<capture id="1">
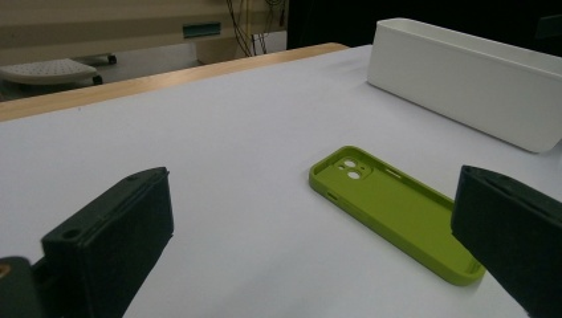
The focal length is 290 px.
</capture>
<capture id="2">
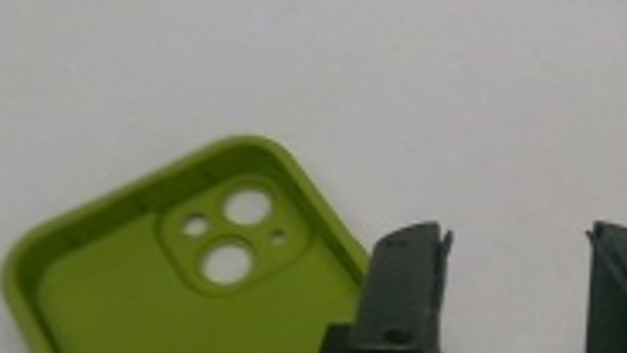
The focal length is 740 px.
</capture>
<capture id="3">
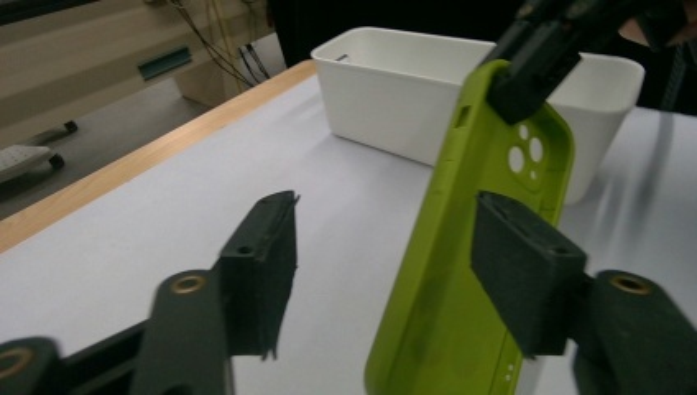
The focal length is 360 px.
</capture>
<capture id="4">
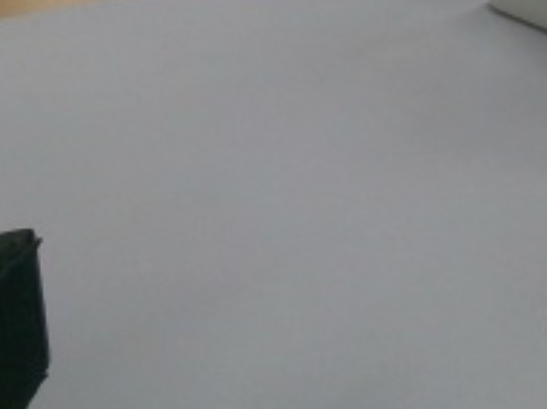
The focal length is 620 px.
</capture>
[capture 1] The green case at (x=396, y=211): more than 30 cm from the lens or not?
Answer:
no
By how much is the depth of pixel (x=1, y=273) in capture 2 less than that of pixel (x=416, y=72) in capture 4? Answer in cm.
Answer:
17.6
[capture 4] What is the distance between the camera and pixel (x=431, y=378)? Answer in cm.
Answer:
19.4
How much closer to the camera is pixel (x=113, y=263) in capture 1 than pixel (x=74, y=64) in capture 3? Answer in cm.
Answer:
110.6
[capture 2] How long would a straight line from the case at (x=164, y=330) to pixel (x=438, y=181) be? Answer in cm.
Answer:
8.2
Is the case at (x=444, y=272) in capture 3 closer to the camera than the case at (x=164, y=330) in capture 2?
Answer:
yes
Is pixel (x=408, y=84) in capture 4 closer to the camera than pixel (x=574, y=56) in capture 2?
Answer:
no
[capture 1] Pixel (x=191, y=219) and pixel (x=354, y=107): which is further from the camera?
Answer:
pixel (x=354, y=107)
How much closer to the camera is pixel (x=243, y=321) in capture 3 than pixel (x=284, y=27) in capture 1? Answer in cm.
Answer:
166.7
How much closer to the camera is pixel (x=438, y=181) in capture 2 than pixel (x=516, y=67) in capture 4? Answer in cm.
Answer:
17.9
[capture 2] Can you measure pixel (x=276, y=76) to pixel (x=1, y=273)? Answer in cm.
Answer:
9.4
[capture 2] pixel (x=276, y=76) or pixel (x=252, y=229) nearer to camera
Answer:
pixel (x=252, y=229)
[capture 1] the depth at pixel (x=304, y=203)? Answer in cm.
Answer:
24.9
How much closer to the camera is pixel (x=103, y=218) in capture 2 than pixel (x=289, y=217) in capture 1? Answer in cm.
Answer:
3.3
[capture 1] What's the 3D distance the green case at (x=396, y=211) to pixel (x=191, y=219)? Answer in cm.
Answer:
17.3
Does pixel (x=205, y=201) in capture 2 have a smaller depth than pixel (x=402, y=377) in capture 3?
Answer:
no
